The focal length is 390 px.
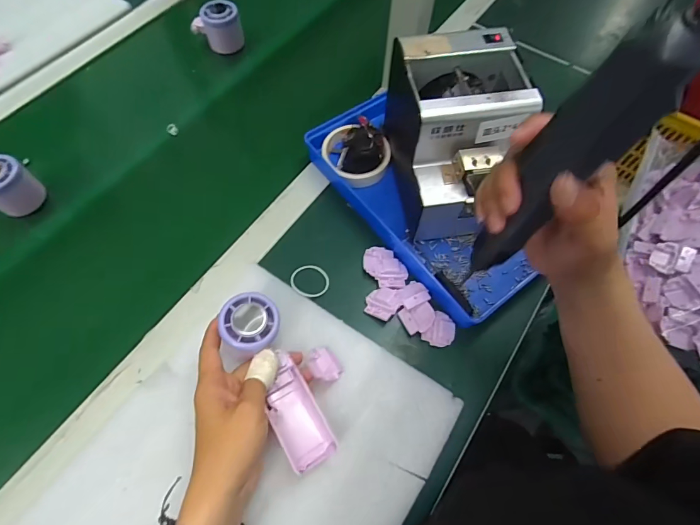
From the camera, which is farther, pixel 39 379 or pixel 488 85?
pixel 39 379

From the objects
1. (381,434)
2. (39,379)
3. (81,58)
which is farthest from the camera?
(39,379)

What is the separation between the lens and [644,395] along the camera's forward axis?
29.6cm

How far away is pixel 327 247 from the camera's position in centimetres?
47.7

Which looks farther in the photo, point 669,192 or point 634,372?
point 669,192

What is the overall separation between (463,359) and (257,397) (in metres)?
0.22

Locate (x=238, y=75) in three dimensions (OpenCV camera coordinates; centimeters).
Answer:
(-18.2, -30.6, 64.3)

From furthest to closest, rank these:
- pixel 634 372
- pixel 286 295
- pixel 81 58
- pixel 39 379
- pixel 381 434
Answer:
1. pixel 39 379
2. pixel 81 58
3. pixel 286 295
4. pixel 381 434
5. pixel 634 372

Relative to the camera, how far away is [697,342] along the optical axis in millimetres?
363

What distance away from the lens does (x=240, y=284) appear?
45.2 cm

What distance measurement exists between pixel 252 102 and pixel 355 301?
1.411 ft

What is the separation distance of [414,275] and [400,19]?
328 millimetres

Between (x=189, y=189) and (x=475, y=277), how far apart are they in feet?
1.66

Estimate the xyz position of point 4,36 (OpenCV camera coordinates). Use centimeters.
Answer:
(-54.7, -35.8, 62.1)

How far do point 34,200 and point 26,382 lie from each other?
0.49 meters

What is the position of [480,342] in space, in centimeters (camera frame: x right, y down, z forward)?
(14.3, 8.7, 43.0)

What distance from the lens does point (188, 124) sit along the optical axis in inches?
24.89

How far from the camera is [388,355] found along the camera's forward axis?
41.3 centimetres

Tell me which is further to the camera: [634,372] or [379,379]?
[379,379]

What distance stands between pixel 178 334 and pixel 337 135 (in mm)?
322

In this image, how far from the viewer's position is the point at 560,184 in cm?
22.4

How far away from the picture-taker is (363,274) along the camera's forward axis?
1.509ft

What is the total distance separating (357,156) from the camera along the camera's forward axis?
506mm
